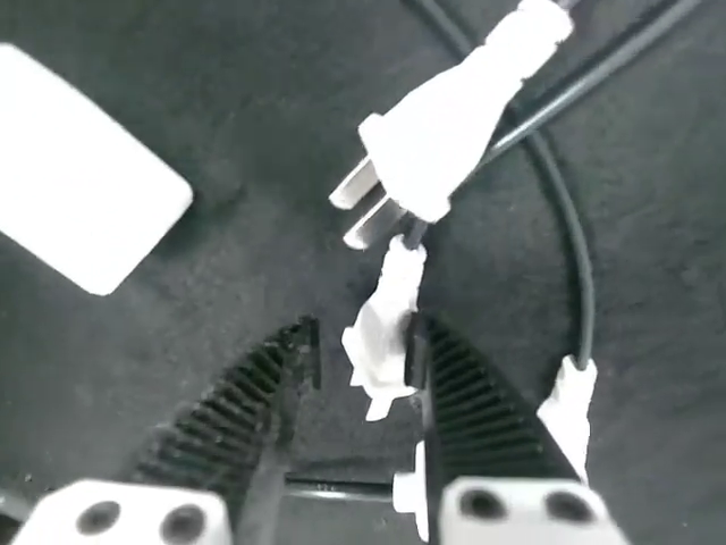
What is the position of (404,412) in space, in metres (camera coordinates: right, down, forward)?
(0.015, 0.045, 0.158)

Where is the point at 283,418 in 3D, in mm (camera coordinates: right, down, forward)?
(-15, 31, 103)

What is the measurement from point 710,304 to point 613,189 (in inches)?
1.68

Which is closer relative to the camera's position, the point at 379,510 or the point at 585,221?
the point at 585,221

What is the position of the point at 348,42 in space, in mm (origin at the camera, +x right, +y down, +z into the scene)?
(-1, -42, 97)

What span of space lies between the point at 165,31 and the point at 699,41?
0.098 m

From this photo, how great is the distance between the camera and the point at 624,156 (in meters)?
0.105

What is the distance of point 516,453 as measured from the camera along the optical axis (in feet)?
0.283

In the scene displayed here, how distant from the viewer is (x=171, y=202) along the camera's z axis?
0.388 ft

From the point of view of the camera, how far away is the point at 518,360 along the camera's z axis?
0.140 meters

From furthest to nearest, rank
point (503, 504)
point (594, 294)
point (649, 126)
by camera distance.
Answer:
1. point (594, 294)
2. point (649, 126)
3. point (503, 504)

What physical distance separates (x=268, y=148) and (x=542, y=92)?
0.186 ft

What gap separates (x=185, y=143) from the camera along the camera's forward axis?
0.371 feet

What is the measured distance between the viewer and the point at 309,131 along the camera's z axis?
0.355 ft

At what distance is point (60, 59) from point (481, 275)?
0.103m

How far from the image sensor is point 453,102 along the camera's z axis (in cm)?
9.4

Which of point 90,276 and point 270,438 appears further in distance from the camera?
point 90,276

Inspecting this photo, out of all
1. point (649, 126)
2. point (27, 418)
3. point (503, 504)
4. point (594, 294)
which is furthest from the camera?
point (27, 418)

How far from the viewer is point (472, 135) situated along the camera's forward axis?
0.311ft

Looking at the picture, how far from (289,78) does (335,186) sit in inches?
0.97

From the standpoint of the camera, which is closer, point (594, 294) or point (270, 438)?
point (270, 438)

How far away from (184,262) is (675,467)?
159mm

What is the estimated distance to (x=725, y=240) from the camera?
0.372 feet
